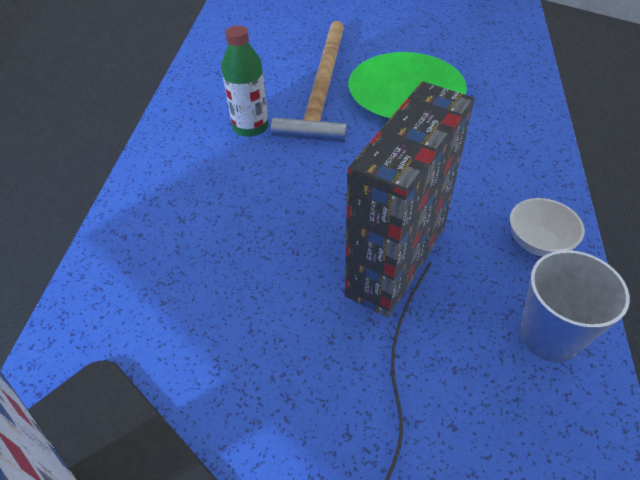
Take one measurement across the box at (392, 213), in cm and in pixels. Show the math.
True span ≈ 24.9 cm
Edges: (370, 308), (423, 81)
Span in the image = √((423 − 370)² + (308 − 81)²) = 233 px
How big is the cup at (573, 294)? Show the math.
True span ≈ 11.4 cm
Edges: (521, 337), (609, 265)
Span in the image = √((609 − 521)² + (337 − 265)²) = 114 px
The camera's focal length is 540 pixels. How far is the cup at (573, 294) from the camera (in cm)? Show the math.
Distance = focal length × true span / span in the image = 540 × 11.4 / 114 = 54.0 cm
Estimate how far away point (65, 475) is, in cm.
38.1
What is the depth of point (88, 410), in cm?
53.6
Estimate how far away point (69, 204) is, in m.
1.805
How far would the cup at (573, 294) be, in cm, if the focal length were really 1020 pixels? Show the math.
Distance = focal length × true span / span in the image = 1020 × 11.4 / 114 = 102.0 cm
